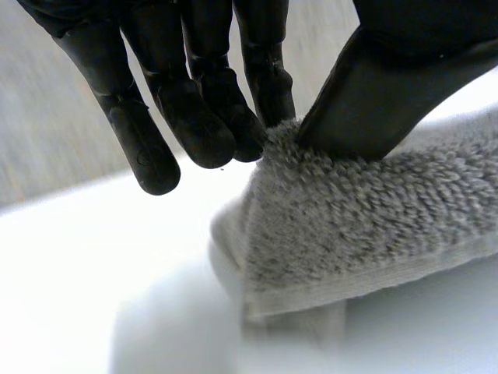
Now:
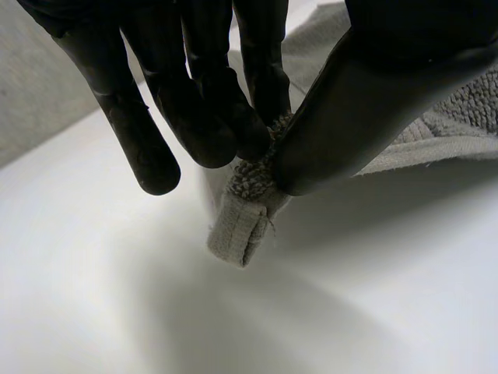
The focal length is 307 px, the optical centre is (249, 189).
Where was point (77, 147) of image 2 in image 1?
[199, 173]
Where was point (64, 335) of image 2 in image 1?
out of view
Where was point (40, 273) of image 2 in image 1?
[131, 313]
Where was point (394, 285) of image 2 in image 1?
out of view
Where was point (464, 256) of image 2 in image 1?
out of view
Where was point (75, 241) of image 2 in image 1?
[175, 288]
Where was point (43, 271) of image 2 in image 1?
[135, 312]
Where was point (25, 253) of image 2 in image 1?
[123, 277]
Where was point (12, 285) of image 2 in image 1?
[101, 312]
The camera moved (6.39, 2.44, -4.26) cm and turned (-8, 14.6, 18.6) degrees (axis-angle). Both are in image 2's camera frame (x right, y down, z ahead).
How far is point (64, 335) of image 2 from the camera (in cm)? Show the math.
Same point in image 1: out of view, so can't triangulate
Depth by eye: about 20.5 cm
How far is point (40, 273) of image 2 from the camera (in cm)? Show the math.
Same point in image 1: (131, 313)
Lens distortion: small
Corrected for the turn = (131, 313) rotated by (8, -14.6, -18.6) degrees = (86, 323)
Parallax in y = 323 - 273 = 50 px
Pixels from centre = 323 - 189 = 134 px
Depth = (focal length * move down - pixels from centre * move ahead) / parallax = (307 * 2.44 - 134 * (-4.26)) / 50 = (749.08 - (-570.84)) / 50 = 1319.92 / 50 = 26.4 cm
